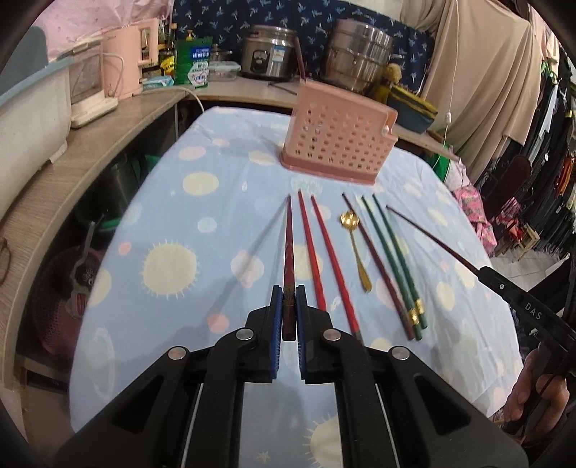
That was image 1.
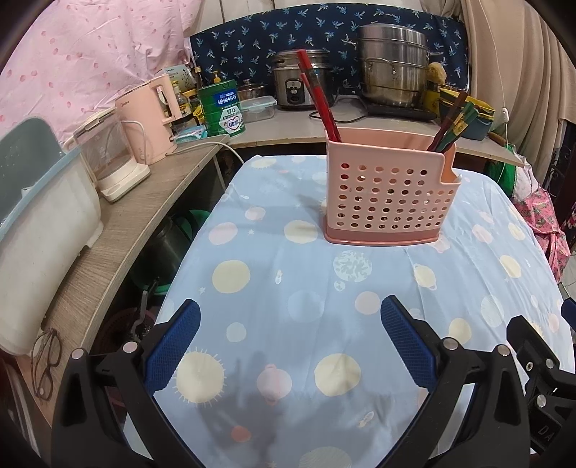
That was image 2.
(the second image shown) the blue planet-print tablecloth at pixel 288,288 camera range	0.261 m.
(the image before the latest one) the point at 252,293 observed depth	0.208 m.
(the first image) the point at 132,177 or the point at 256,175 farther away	The point at 132,177.
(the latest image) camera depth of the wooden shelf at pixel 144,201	0.379 m.
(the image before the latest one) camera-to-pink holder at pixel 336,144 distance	0.329 m.
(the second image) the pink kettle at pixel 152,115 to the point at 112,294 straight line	0.494 m.
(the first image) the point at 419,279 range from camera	0.266 m.
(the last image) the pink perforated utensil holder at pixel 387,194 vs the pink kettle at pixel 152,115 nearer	The pink perforated utensil holder.
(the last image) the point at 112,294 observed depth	0.234 m.
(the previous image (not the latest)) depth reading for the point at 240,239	0.246 m.
